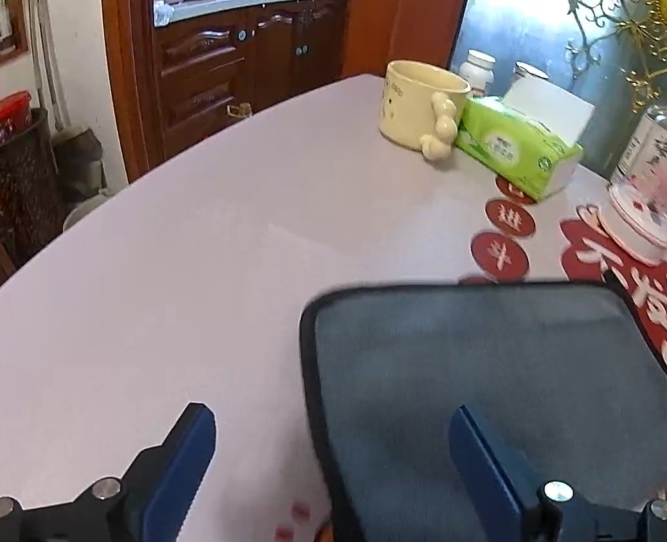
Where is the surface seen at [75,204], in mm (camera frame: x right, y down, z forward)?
(-913, -260, 1181)

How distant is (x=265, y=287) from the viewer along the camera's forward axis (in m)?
0.261

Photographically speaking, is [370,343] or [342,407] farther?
[370,343]

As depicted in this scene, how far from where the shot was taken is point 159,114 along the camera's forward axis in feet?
3.510

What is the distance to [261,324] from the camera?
24.0 cm

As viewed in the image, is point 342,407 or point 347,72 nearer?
point 342,407

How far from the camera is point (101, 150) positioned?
115.3 cm

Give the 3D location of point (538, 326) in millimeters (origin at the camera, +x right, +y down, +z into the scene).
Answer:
(149, 38, 257)

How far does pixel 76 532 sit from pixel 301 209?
0.960 feet

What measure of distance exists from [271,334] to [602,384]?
0.762 ft

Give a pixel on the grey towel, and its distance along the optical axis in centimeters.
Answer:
(491, 388), 21.6 centimeters

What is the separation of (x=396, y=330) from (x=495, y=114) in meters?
0.304

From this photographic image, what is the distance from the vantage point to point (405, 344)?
0.231 m

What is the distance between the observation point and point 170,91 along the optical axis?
1.120m

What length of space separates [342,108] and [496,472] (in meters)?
0.483

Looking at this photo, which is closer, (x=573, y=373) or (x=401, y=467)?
(x=401, y=467)

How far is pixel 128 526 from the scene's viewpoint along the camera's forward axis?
0.193 feet

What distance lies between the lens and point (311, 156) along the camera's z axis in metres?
0.387
